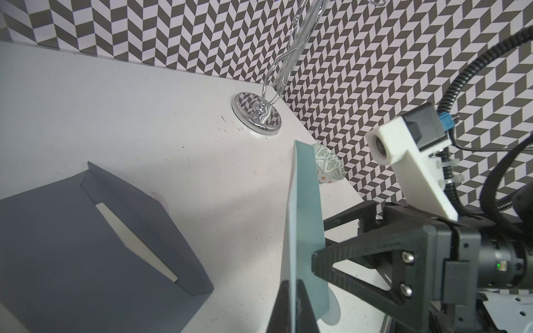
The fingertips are 196 millimeters off the tabletop.
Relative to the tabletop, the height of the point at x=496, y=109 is 351 millimeters.
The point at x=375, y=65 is 257 millimeters above the tabletop.
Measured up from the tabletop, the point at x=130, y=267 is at 0 millimeters.
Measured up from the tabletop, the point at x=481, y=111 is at 332 millimeters.
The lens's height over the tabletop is 286 millimeters.
